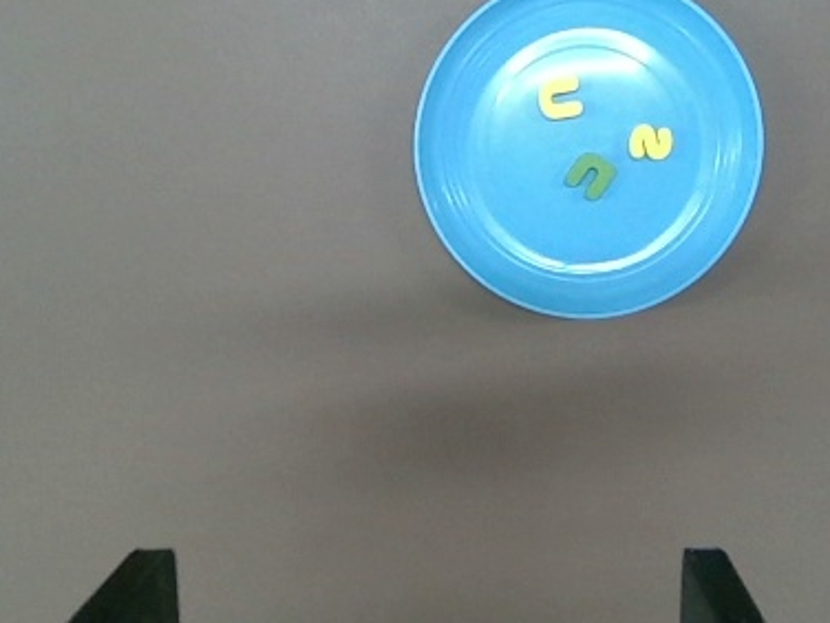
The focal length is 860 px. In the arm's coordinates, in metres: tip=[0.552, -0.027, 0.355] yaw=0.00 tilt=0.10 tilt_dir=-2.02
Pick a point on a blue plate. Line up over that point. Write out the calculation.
Blue plate: at (499, 204)
Where the gripper would land: (495, 241)
Gap right in the picture ~ 0.003 m
Gap up in the picture ~ 0.021 m
Picture right, in the arm's axes = (cos(yaw), sin(yaw)) = (cos(0.00), sin(0.00)) = (1.000, 0.000)
Picture up, in the arm's axes = (-sin(yaw), cos(yaw)) = (0.000, 1.000)
Move = gap right * picture right + gap up * picture up = 0.003 * (1.000, 0.000) + 0.021 * (0.000, 1.000) = (0.003, 0.021) m
Goal = tip + move = (0.552, -0.027) + (0.003, 0.021) = (0.555, -0.006) m
Length of the move = sqrt(0.003**2 + 0.021**2) = 0.021 m
Lined up to begin with (within 0.02 m)? 0.021 >= 0.02, so no
